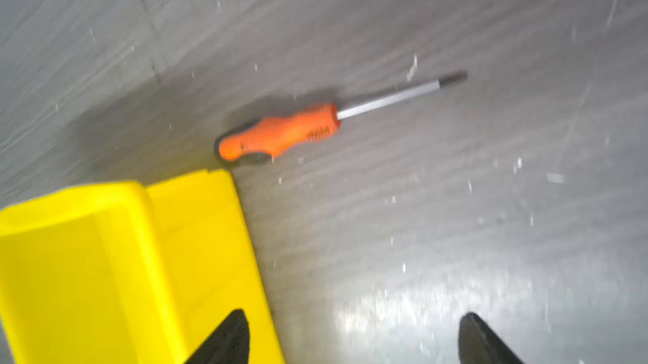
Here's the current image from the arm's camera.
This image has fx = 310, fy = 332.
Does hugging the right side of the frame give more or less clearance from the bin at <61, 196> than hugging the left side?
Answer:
more
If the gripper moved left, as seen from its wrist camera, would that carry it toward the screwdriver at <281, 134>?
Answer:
yes
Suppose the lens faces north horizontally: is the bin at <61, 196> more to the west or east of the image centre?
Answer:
west
